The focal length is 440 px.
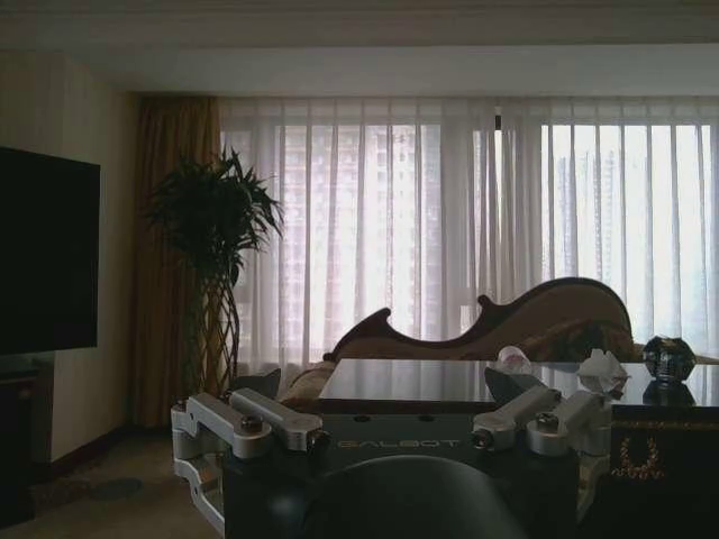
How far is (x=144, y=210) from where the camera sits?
290.4 centimetres

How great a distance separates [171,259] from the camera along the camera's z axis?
9.606 ft

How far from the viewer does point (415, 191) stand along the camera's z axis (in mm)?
3055

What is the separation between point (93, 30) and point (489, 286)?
2.710 meters

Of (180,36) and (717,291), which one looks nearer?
(180,36)

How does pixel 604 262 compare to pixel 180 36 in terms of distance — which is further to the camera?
pixel 604 262

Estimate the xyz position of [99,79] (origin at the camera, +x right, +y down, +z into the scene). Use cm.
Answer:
(-151.8, -114.0, 256.8)

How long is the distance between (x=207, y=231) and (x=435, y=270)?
1.518m

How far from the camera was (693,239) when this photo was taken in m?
2.985

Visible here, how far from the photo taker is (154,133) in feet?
9.681

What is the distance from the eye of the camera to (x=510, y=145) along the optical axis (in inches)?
120.89

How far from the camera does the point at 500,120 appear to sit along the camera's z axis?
3.087m

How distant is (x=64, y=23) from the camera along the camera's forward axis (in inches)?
87.53

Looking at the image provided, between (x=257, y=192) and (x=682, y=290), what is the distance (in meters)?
2.868

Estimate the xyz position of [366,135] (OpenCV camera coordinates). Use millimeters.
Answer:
(53, -966, 3076)

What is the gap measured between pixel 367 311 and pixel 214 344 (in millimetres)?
1033

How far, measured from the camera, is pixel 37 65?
2281 millimetres

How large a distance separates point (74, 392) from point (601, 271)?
3351 mm

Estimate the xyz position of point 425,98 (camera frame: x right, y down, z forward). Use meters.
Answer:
(0.460, -1.224, 3.069)

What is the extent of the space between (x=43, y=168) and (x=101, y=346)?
3.631 ft
